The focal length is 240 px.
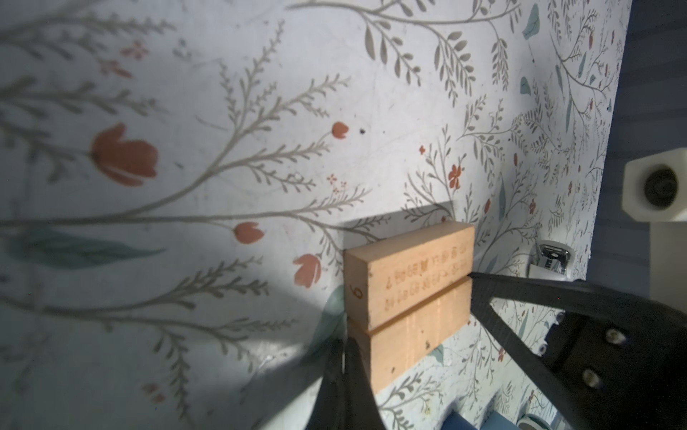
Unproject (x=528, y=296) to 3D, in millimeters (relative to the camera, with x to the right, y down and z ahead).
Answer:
(98, 40, 128)

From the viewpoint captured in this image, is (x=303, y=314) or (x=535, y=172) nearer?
(x=303, y=314)

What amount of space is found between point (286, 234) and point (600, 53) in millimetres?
443

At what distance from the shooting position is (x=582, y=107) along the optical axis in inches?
10.98

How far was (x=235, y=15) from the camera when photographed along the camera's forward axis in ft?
0.202

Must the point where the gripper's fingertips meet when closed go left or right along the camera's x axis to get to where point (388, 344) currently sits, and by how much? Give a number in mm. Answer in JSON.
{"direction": "right", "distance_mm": 18}

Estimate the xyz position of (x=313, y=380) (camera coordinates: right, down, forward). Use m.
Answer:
(-0.012, 0.059, 0.093)

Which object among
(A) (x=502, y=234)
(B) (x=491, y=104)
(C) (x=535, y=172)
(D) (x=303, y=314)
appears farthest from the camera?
(C) (x=535, y=172)

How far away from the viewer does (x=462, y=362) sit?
0.564ft

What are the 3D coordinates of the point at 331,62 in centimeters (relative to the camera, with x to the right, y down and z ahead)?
(-0.4, -4.7, 8.0)

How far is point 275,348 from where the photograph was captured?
8.1 cm

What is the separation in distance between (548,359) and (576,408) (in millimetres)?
28

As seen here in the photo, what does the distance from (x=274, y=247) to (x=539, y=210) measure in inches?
10.32

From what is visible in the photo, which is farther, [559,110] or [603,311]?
[559,110]

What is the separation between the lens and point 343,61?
8.2 centimetres

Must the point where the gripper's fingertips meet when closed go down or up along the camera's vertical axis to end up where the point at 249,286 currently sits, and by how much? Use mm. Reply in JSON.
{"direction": "up", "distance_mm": 31}

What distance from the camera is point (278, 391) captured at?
8.4 centimetres

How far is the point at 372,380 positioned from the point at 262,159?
0.083 meters

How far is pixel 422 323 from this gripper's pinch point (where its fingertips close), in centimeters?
3.7

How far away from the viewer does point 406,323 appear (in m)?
0.098

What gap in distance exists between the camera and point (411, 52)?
101 mm

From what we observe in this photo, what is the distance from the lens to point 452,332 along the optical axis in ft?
0.410

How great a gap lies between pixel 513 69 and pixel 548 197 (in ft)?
0.483

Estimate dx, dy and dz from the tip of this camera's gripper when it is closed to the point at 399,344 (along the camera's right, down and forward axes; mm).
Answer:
(23, -2, 3)

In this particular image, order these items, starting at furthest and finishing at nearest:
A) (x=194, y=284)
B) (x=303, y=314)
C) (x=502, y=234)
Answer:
(x=502, y=234), (x=303, y=314), (x=194, y=284)

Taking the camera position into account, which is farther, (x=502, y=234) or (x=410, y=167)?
(x=502, y=234)

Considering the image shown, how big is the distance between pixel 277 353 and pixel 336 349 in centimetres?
2.1
